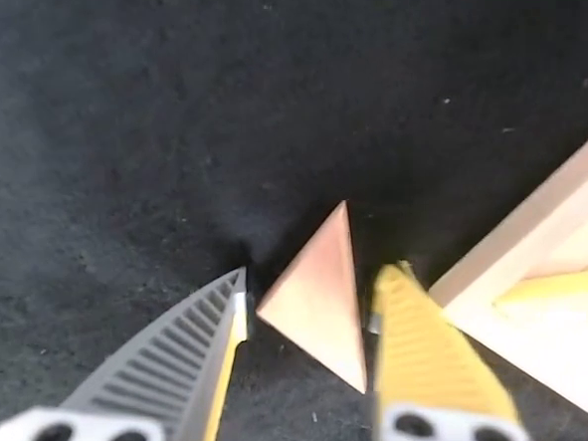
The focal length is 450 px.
Would you say the spot at pixel 132,272 is behind the spot at pixel 392,330, depth-wise, from the camera's view?
A: Yes B: No
-> A: Yes
What is the depth value of the spot at pixel 305,144?
A: 0.118 metres B: 0.256 metres
-> A: 0.118 metres
What's the z-distance of the spot at pixel 48,223 from the camera?
A: 0.123 metres B: 0.013 metres C: 0.059 metres D: 0.028 metres
-> A: 0.123 metres
Would you say the spot at pixel 295,404 or the spot at pixel 359,247 is farther from the camera?
A: the spot at pixel 295,404 B: the spot at pixel 359,247
-> A: the spot at pixel 295,404
Estimate how far from the lens the spot at pixel 461,155 is.
A: 0.066 metres B: 0.121 metres
-> B: 0.121 metres
In three-dimensional space, how far apart are the spot at pixel 132,272 and the spot at pixel 305,144?
A: 0.063 metres B: 0.041 metres
-> A: 0.063 metres
what is distance between the spot at pixel 392,330 and the spot at pixel 295,404
A: 0.137 metres B: 0.071 metres
-> B: 0.071 metres
